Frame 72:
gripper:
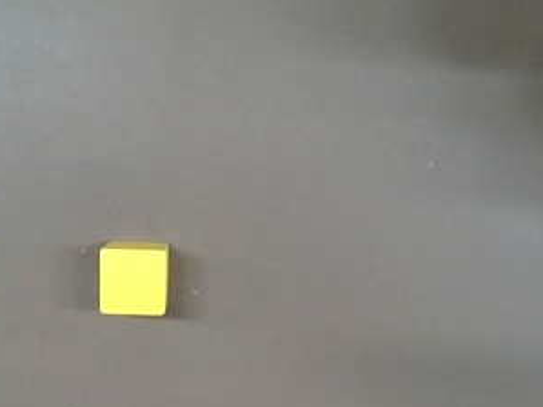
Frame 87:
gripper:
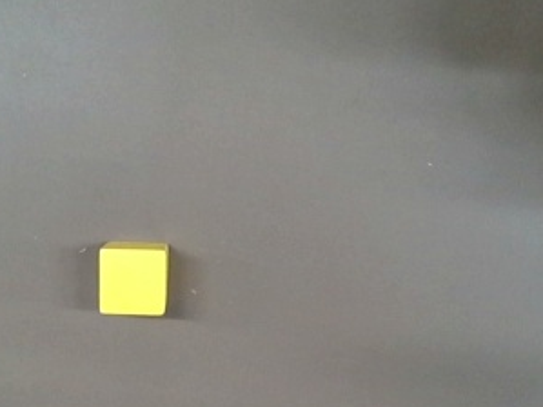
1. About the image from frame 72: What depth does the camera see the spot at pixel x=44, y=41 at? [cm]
54.2 cm.
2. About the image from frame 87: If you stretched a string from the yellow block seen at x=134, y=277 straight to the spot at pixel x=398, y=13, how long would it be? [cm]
28.1 cm.
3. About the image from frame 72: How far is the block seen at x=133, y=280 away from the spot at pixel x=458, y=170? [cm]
26.8 cm.
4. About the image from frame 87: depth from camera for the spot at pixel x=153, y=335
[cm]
56.5 cm.
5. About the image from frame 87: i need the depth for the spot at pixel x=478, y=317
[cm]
58.7 cm.
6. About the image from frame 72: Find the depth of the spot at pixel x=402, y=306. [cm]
58.1 cm.
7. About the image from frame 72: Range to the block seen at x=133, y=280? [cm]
51.4 cm.
